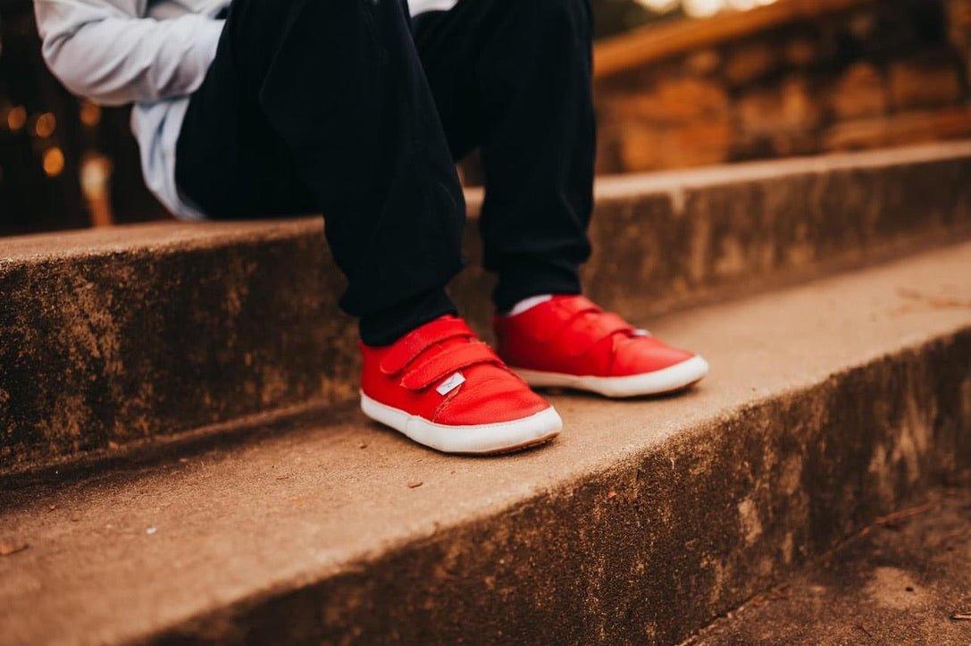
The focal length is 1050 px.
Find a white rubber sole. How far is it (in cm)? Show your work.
Pixel: (468, 433)
Edges: (365, 414), (556, 435)
Span in the image = √((556 − 365)² + (435 − 414)²) = 192 px
Real span ≈ 14.4 cm
Depth = focal length × real span ÷ span in the image = 1050 × 14.4 ÷ 192 = 78.8 cm
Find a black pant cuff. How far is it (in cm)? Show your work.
Pixel: (404, 318)
Edges: (361, 335), (449, 298)
Span in the image = √((449 − 361)² + (335 − 298)²) = 95 px
Real span ≈ 7.7 cm
Depth = focal length × real span ÷ span in the image = 1050 × 7.7 ÷ 95 = 85.1 cm
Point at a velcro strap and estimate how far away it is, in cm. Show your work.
Pixel: (447, 364)
Edges: (401, 381), (490, 348)
Span in the image = √((490 − 401)² + (381 − 348)²) = 95 px
Real span ≈ 7.5 cm
Depth = focal length × real span ÷ span in the image = 1050 × 7.5 ÷ 95 = 82.9 cm
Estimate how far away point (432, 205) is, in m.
0.825
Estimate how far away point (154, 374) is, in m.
0.924
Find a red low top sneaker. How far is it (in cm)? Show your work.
Pixel: (591, 351)
Edges: (497, 330), (704, 374)
Span in the image = √((704 − 497)² + (374 − 330)²) = 212 px
Real span ≈ 19.1 cm
Depth = focal length × real span ÷ span in the image = 1050 × 19.1 ÷ 212 = 94.6 cm
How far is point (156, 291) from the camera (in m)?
0.924
